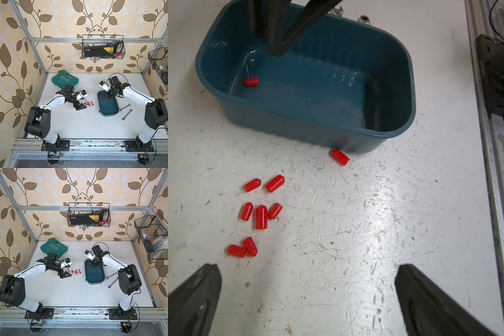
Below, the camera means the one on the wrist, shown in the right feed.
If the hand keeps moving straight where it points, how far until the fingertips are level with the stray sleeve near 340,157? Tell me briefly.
15.8 centimetres more.
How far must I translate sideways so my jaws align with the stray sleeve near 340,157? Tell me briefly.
It comes to 4.0 centimetres to the right.
